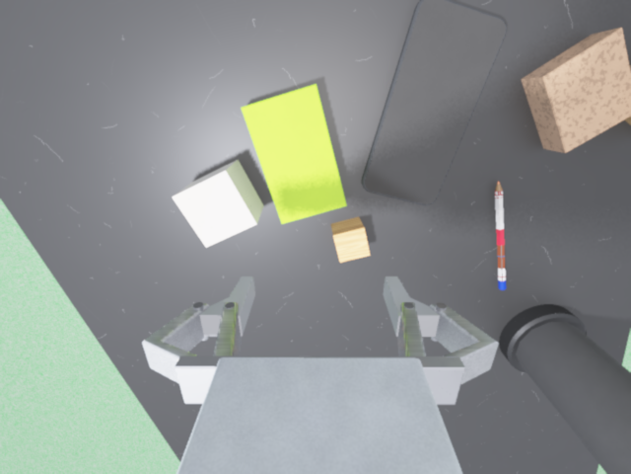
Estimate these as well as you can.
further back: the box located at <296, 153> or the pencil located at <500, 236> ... pencil
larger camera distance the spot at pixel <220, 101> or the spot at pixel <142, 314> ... spot at pixel <142, 314>
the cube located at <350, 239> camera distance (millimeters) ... 280
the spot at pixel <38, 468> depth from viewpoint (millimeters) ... 1697
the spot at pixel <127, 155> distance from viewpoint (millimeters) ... 272
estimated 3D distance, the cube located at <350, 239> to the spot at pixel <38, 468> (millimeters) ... 2458
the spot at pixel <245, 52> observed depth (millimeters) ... 243
